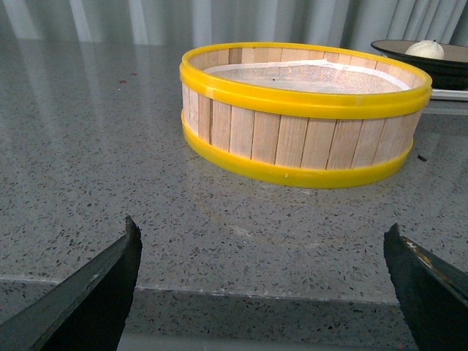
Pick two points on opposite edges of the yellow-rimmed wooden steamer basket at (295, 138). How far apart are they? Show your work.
Physical span ≈ 18.4 cm
Opposite edges: (182, 102), (414, 128)
Apparent span = sqrt((414 - 182)^2 + (128 - 102)^2) = 233 px
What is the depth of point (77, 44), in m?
0.705
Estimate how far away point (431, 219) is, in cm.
19.0
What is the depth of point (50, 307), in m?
0.064
